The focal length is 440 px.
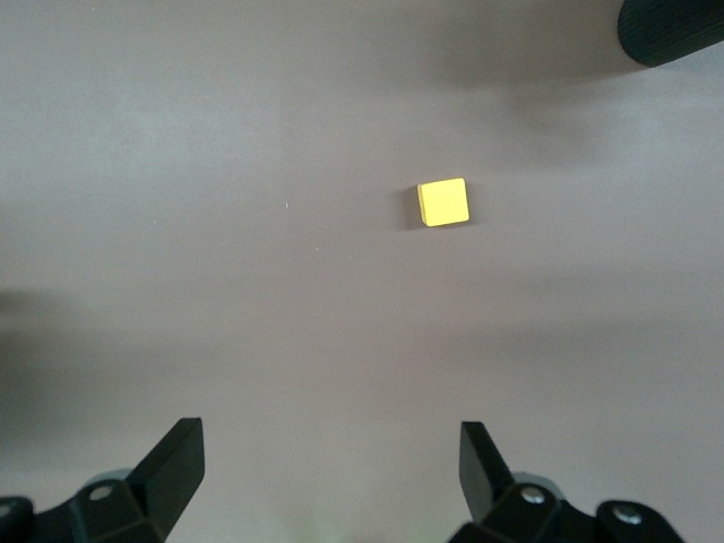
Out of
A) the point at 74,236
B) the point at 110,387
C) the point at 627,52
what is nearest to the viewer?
the point at 627,52

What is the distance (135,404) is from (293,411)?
225 millimetres

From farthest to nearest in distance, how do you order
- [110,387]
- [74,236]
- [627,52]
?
[110,387]
[74,236]
[627,52]

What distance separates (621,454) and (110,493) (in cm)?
70.2

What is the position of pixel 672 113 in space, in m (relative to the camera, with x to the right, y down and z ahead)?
(0.376, -0.195, 0.530)

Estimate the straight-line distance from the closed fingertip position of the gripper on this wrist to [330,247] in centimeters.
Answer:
41.6

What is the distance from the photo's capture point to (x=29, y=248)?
1.875ft

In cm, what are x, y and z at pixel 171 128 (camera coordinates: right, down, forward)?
(-24.0, -18.0, 54.0)

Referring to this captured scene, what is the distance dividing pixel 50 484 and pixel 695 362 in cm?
93.9

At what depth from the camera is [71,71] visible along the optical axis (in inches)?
20.80

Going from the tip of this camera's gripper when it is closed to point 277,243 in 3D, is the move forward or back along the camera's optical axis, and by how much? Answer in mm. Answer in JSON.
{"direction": "forward", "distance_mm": 403}

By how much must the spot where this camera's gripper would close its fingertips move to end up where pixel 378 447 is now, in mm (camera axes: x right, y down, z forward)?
(30, 189, 460)

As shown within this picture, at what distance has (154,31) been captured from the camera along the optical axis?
1.700 feet

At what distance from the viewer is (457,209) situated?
1.661 ft

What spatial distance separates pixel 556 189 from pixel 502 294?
149 mm

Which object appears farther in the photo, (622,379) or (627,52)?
(622,379)

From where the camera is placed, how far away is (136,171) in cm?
55.1

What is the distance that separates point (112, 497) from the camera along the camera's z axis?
0.349ft

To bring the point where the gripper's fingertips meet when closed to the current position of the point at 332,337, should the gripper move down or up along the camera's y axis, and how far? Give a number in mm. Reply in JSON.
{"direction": "down", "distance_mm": 27}

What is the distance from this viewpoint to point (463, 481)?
0.144m

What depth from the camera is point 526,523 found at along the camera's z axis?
9.5 cm

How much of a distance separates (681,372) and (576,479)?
0.210m

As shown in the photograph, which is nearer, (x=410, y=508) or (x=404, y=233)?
(x=404, y=233)

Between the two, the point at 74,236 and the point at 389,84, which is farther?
the point at 74,236

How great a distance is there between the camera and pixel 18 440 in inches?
24.76

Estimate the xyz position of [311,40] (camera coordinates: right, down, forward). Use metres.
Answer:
(-0.063, -0.278, 0.519)

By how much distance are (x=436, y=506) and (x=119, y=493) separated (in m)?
0.632
